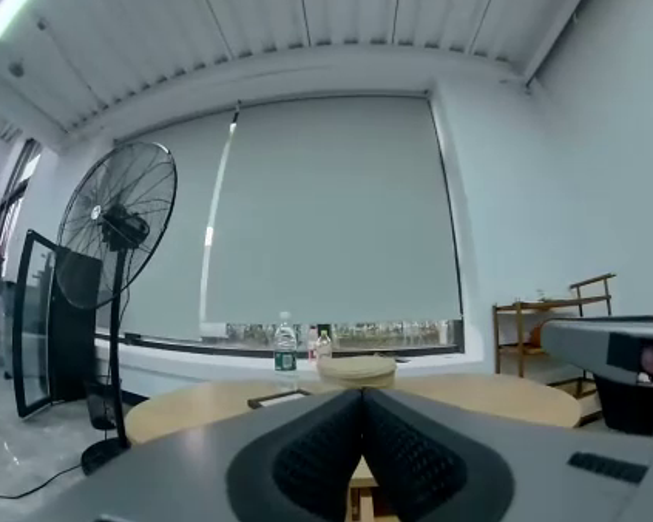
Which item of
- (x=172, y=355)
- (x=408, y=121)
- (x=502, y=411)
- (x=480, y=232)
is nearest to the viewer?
(x=502, y=411)

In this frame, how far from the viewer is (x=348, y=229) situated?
1.657 metres

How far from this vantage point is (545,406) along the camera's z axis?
29.9 cm

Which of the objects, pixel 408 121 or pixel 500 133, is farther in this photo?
pixel 408 121

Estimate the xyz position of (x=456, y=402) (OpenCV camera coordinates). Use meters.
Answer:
(0.291, 0.329, 0.436)

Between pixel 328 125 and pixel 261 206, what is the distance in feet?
2.998

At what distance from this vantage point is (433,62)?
64.48 inches

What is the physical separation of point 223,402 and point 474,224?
1.567 meters

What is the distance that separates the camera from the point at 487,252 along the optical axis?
4.135 feet

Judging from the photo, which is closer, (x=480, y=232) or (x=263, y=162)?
(x=480, y=232)

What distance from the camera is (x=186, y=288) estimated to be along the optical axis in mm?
1738

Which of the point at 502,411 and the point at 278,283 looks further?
the point at 278,283

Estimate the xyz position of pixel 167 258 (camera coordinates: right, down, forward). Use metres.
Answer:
(-1.338, -0.028, 1.829)

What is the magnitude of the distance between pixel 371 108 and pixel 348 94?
0.292 m

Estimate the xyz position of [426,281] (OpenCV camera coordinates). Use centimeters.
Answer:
(67.9, 14.0, 149.2)

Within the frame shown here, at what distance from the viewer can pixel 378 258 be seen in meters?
1.576

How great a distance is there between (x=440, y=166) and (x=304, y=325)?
160.9 cm

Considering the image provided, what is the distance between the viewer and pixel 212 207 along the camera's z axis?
6.137 feet

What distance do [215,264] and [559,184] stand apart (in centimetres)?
280.0

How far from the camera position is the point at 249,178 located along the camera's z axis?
74.22 inches

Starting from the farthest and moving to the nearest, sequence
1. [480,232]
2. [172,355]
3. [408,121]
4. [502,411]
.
1. [408,121]
2. [172,355]
3. [480,232]
4. [502,411]

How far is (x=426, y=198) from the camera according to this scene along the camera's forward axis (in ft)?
5.356

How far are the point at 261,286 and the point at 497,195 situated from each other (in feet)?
5.852
